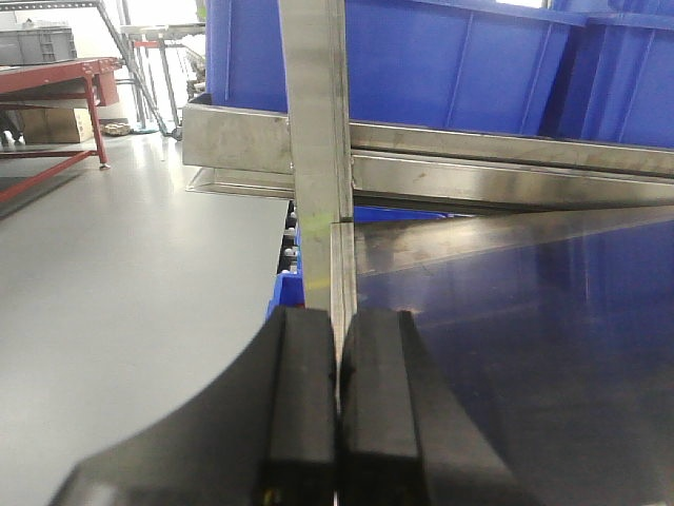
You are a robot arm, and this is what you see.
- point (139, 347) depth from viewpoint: 155.1 cm
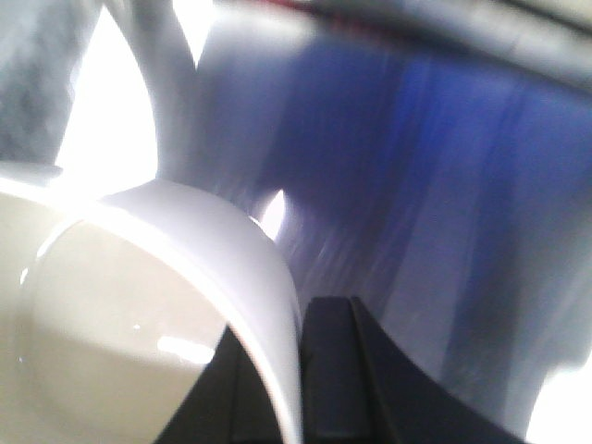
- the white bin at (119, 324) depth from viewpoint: 14.7 cm
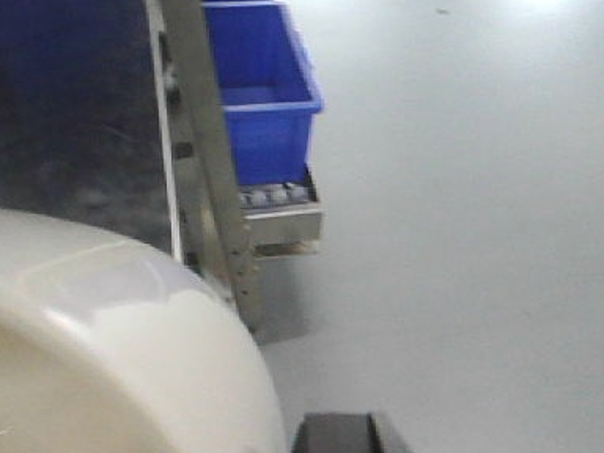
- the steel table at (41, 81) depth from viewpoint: 51.6 cm
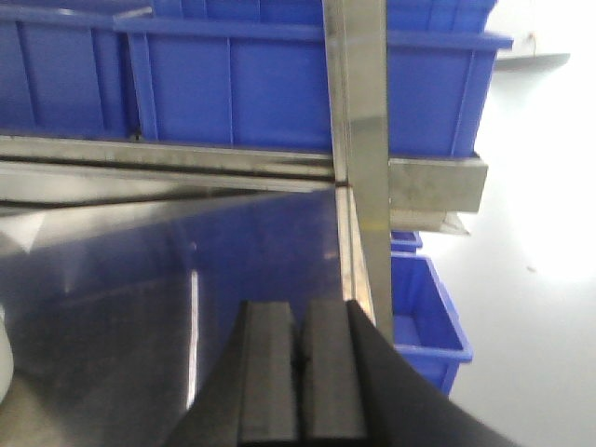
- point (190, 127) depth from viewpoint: 60.9 cm
